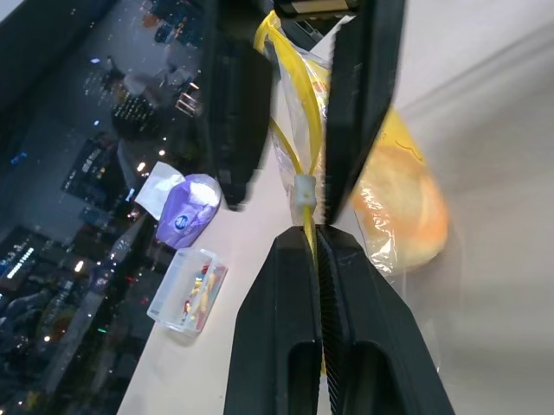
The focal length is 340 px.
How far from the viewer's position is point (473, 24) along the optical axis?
26.6cm

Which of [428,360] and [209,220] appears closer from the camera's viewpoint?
[428,360]

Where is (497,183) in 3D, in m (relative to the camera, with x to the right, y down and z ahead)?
(0.118, -0.014, 0.183)

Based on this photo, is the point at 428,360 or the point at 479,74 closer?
the point at 428,360

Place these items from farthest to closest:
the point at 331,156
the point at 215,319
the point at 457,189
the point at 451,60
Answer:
the point at 215,319
the point at 451,60
the point at 457,189
the point at 331,156

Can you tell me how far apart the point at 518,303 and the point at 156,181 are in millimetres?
569

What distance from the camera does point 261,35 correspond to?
114mm

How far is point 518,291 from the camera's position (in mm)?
150

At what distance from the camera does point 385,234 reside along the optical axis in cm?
15.8

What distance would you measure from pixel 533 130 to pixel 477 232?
0.208 feet

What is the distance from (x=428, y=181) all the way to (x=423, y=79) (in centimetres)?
14.9

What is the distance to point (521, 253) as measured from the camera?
15.6 cm

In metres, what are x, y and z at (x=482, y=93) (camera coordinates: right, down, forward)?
(0.135, -0.077, 0.224)

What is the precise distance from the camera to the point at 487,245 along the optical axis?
171 mm

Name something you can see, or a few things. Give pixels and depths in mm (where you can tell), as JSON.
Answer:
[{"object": "orange snack", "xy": [402, 203], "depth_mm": 166}, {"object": "clear plastic bag", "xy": [381, 242]}]

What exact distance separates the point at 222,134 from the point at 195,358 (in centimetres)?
35.3

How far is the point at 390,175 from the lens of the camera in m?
0.168

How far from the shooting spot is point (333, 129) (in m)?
0.088
